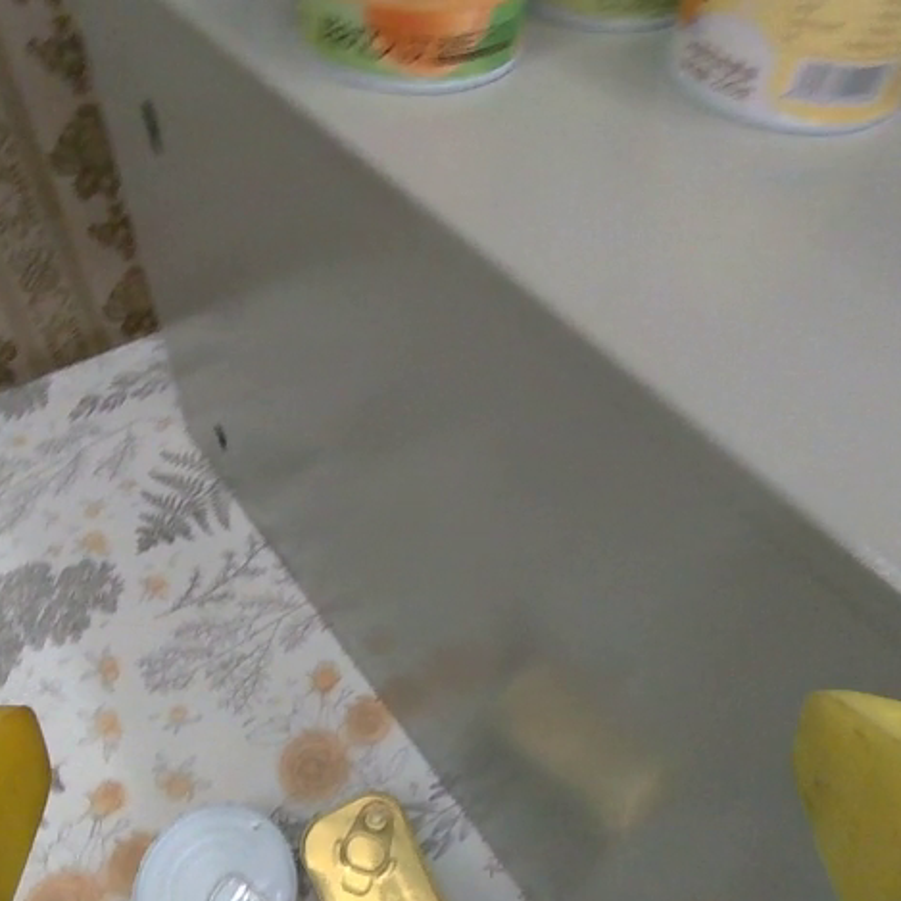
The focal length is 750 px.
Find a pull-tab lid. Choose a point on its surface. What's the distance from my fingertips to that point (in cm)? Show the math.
Where the fingertips would meet: pixel (418, 736), depth: about 9.4 cm
Pull-tab lid: pixel (219, 865), depth: about 35.0 cm
Forward = object depth - fingertip depth = 35.0 - 9.4 = 25.6 cm
Right of the fingertips: about -8.9 cm
Down from the fingertips: about 15.6 cm
Distance = sqrt(forward^2 + right^2 + down^2) = sqrt(25.6^2 + (-8.9)^2 + 15.6^2) = 31.3 cm
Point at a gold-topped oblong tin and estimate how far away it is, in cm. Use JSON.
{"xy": [365, 863], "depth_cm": 36.3}
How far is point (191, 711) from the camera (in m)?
0.454
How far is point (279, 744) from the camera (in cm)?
44.4
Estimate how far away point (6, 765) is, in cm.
8.7
